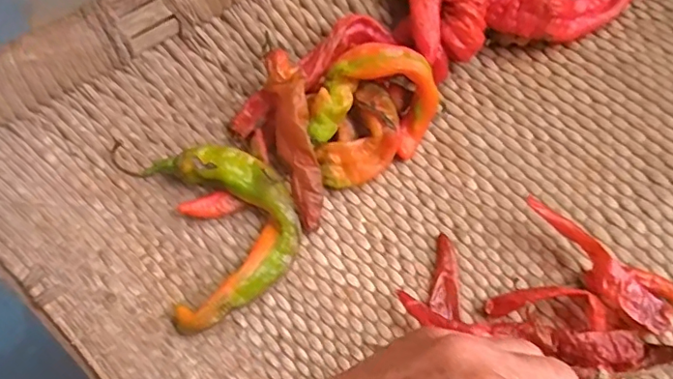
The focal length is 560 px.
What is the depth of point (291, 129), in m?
0.344
